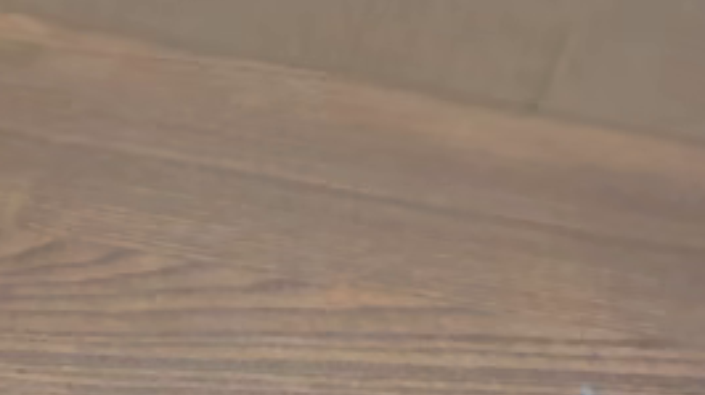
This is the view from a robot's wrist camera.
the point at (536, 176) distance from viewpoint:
59.1 cm
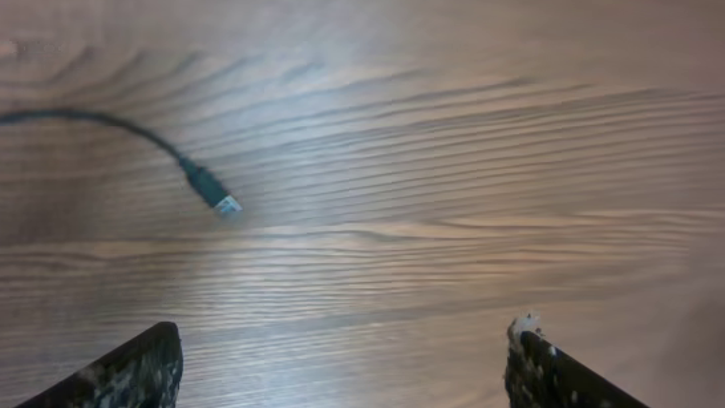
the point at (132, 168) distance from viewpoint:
27.5 cm
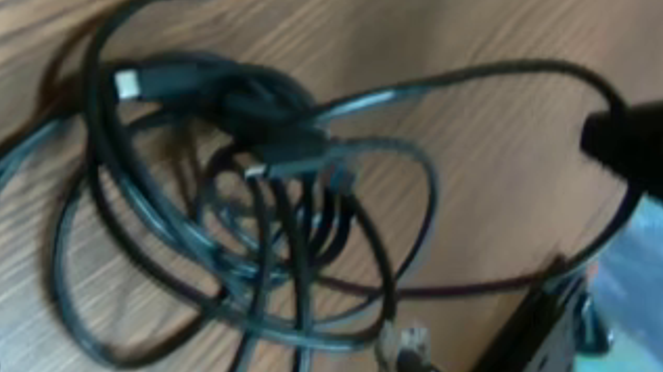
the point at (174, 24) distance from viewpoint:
23.0 cm
